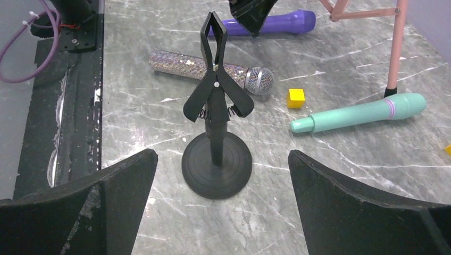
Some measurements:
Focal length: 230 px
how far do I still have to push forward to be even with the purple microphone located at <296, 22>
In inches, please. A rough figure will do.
15 in.
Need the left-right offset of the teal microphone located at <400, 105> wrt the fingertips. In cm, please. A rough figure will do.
Right 29 cm.
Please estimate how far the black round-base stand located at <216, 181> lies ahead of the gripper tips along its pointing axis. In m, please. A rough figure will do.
0.08 m.
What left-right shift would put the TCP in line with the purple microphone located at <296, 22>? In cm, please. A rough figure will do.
Right 14 cm.
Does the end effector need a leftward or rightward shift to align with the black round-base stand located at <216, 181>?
Left.
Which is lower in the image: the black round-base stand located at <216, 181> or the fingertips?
The black round-base stand located at <216, 181>.
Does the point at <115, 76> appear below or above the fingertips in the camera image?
Above.
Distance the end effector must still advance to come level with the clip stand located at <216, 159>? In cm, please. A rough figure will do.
9 cm.
